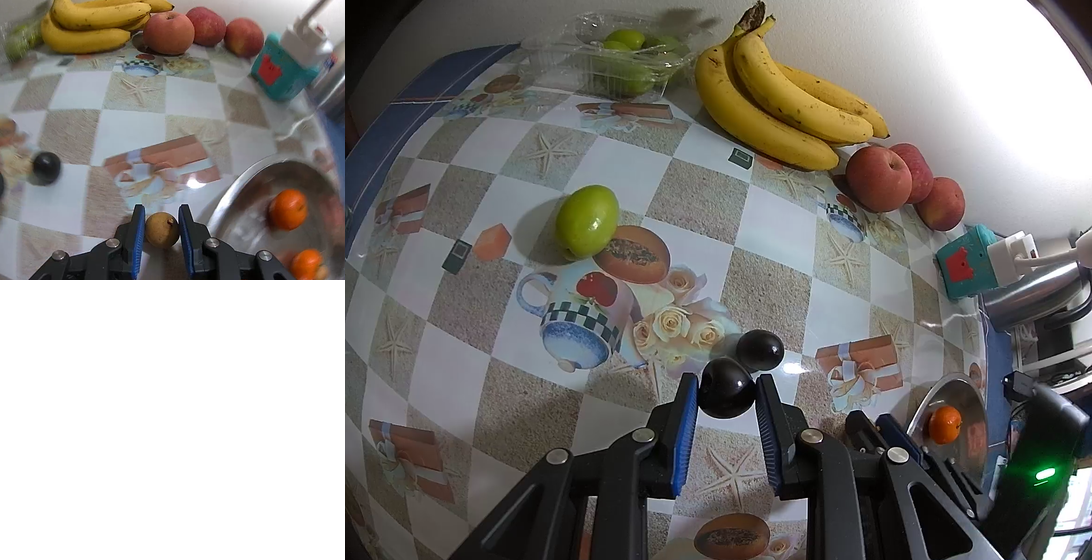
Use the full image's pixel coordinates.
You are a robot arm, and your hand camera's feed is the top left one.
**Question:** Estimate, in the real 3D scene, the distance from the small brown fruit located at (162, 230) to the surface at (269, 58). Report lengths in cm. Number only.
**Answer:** 26.2

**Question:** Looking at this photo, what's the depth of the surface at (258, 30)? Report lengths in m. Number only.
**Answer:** 0.246

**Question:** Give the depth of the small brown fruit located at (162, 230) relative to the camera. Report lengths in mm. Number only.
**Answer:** 107

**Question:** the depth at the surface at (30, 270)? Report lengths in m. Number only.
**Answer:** 0.082

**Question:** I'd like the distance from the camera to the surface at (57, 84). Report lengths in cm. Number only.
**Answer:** 18.2

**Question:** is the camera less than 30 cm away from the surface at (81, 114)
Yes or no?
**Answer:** yes

